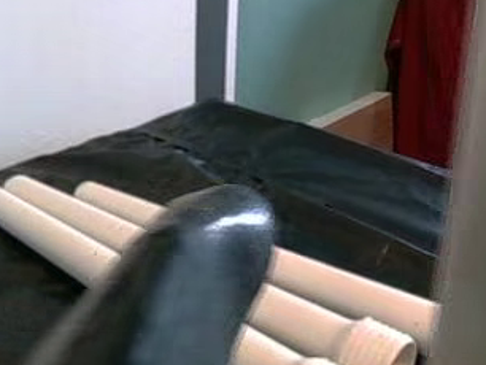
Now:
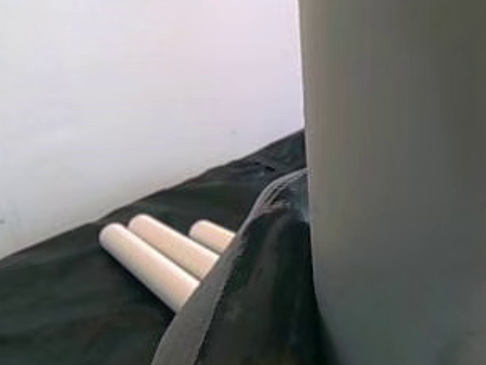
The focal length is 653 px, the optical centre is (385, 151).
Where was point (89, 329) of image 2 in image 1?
out of view
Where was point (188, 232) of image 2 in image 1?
[73, 192]
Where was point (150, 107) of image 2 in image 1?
[25, 71]
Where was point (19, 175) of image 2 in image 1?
out of view
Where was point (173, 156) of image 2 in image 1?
[50, 127]
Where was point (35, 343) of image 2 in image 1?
out of view
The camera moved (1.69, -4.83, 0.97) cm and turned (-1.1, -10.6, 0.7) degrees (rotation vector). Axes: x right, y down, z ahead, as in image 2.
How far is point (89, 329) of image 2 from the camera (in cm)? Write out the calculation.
Same point in image 1: out of view, so can't triangulate
Estimated depth ≈ 50.0 cm
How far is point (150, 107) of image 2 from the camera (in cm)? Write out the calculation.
Same point in image 1: (25, 71)
Lens distortion: small
Without the rotation = (25, 71) rotated by (1.1, 10.6, -0.7) degrees = (168, 68)
Disparity in y = 68 - 107 = -39 px
Pixels from centre = 68 - 151 = -83 px
Depth = (focal length * move down - pixels from centre * move ahead) / disparity = (653 * (-4.83) - (-83) * 0.97) / (-39) = (-3153.99 - (-80.51)) / (-39) = -3073.48 / (-39) = 78.8 cm
